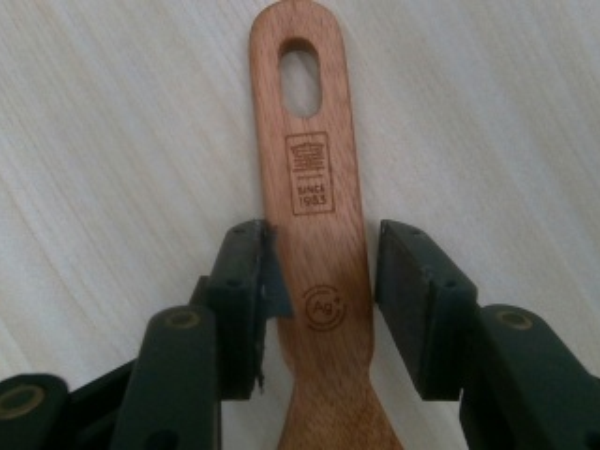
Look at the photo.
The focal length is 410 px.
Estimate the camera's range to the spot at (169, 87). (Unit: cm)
11.0cm.
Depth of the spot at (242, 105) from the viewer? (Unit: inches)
4.4in.
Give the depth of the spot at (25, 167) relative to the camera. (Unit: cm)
10.8cm.
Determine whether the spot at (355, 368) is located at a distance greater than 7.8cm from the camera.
Yep.
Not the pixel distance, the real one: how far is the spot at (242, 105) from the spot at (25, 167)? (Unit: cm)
6.2cm.
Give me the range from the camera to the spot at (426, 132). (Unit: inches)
4.5in.
